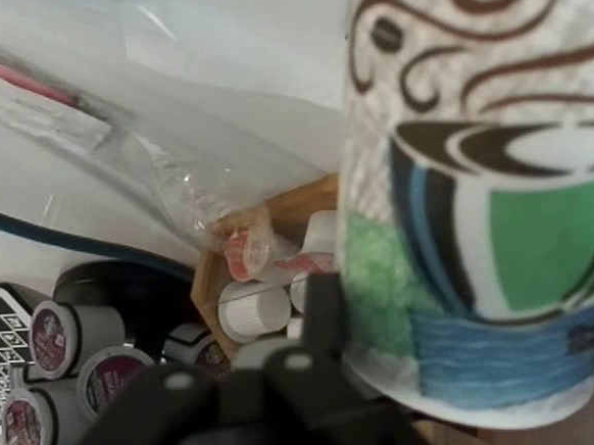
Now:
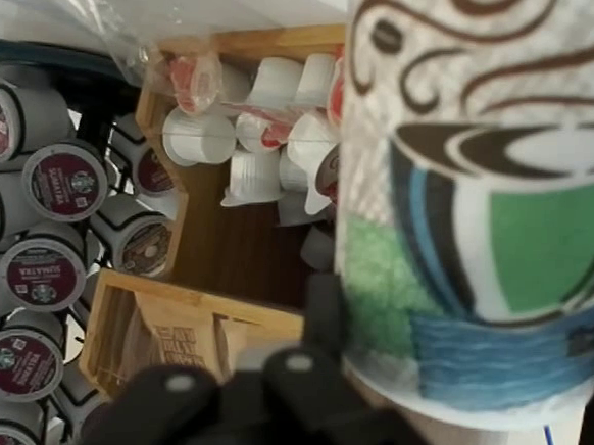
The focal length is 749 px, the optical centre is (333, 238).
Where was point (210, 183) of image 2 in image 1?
hidden
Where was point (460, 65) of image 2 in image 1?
moved
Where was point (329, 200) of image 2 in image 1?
hidden
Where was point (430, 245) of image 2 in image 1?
moved
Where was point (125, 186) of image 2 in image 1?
hidden
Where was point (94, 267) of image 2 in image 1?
out of view
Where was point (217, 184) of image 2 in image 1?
hidden
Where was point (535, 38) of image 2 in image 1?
moved
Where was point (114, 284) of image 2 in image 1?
out of view
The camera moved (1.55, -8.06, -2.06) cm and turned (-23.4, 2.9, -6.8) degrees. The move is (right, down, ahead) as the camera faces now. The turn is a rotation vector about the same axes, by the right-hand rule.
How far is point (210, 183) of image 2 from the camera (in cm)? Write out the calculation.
Match in image 1: hidden, so can't triangulate
Depth by eye ~ 44.4 cm
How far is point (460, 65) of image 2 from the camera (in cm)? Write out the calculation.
Match in image 1: it moved, so can't triangulate
Depth by eye ~ 9.3 cm
